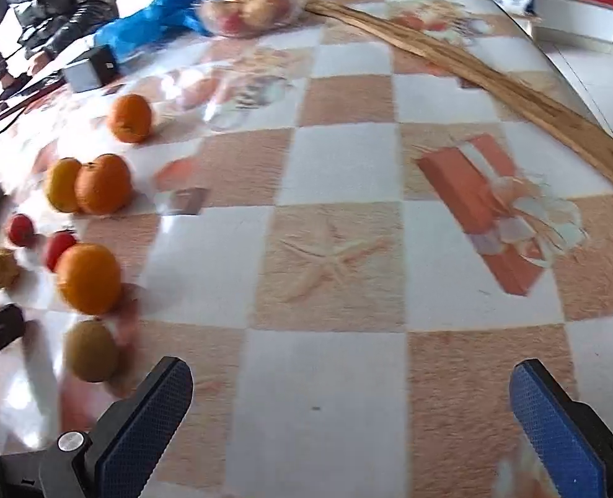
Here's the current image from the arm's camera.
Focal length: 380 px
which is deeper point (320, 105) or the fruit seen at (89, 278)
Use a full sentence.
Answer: Between the fruit seen at (89, 278) and point (320, 105), the one that lies farther from the camera is point (320, 105).
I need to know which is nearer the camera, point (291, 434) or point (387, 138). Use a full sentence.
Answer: Depth-wise, of point (291, 434) and point (387, 138), the nearer is point (291, 434).
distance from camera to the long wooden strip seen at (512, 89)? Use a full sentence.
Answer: Measured from the camera, the long wooden strip seen at (512, 89) is 20.0 cm away.
